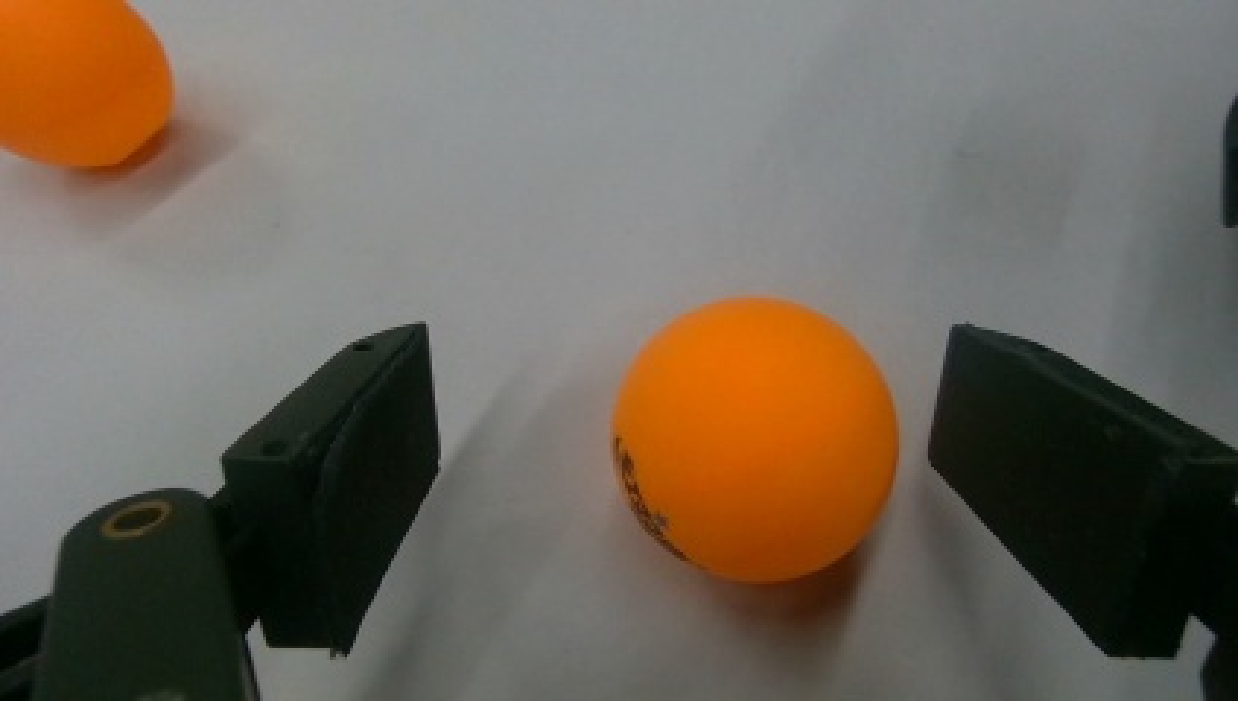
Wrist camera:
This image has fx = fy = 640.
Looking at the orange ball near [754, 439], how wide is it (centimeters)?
About 3.6 centimetres.
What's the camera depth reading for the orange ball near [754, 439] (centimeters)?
About 7.5 centimetres.
